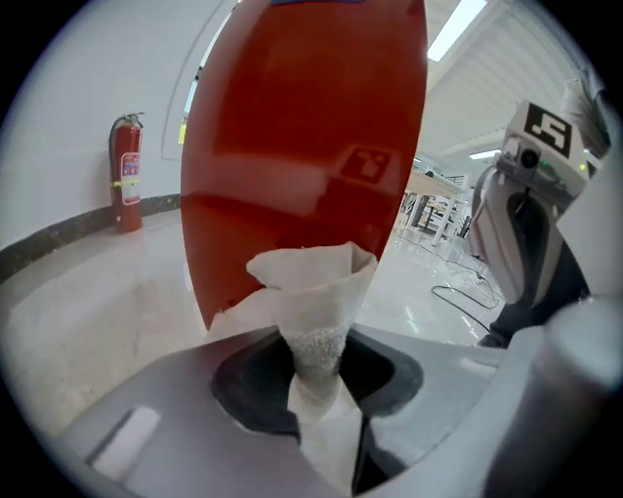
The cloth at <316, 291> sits 71 mm from the camera.
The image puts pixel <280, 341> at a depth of 73 mm.
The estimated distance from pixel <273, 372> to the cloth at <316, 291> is 53 mm.
